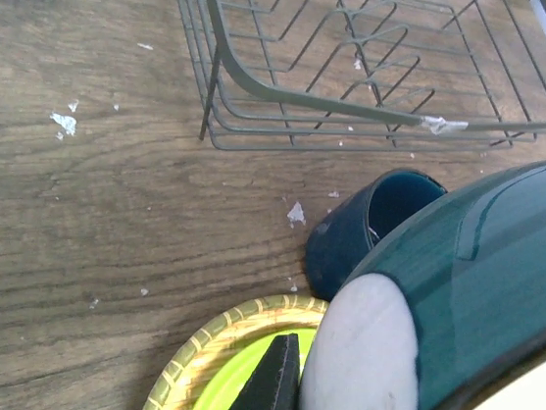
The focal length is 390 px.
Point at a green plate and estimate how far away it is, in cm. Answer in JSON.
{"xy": [221, 392], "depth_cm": 20.5}
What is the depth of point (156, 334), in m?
0.222
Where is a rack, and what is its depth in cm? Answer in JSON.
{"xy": [308, 64], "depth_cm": 36.2}
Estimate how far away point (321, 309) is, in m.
0.256
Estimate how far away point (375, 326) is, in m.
0.068
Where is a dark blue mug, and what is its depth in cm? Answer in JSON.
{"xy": [347, 233], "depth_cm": 23.4}
